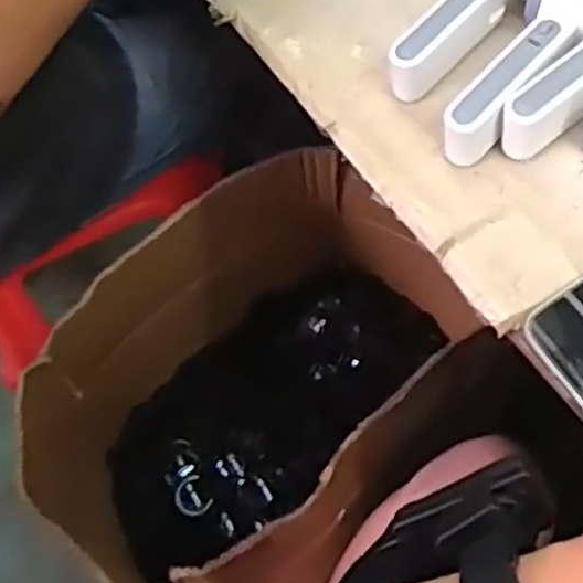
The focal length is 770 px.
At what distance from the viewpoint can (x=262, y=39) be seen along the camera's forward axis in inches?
20.75

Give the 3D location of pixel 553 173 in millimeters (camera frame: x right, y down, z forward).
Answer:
(155, -69, 443)

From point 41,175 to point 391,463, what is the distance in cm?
38.7

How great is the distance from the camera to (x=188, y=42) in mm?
795

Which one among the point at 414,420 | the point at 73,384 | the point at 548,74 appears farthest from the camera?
the point at 73,384

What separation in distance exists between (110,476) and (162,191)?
13.13 inches

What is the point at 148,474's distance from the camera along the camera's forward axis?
0.954m

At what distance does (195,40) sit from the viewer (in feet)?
2.674

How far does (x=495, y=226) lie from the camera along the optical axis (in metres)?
0.435

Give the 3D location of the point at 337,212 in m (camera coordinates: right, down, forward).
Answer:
(0.057, -0.099, 0.947)

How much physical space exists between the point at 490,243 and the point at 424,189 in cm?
5.4

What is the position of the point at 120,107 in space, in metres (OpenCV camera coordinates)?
(-0.148, -0.161, 0.672)

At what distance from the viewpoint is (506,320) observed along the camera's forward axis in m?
0.414

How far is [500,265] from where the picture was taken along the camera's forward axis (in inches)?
16.78

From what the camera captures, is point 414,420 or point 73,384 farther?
point 73,384

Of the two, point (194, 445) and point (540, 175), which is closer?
point (540, 175)

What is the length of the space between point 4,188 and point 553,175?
0.439m

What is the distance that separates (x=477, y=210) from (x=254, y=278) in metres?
0.561

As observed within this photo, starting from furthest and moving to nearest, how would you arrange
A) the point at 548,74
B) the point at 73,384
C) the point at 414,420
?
1. the point at 73,384
2. the point at 414,420
3. the point at 548,74

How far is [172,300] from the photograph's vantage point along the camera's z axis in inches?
36.29

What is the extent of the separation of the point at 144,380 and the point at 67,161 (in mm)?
403

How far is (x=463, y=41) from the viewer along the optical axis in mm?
476
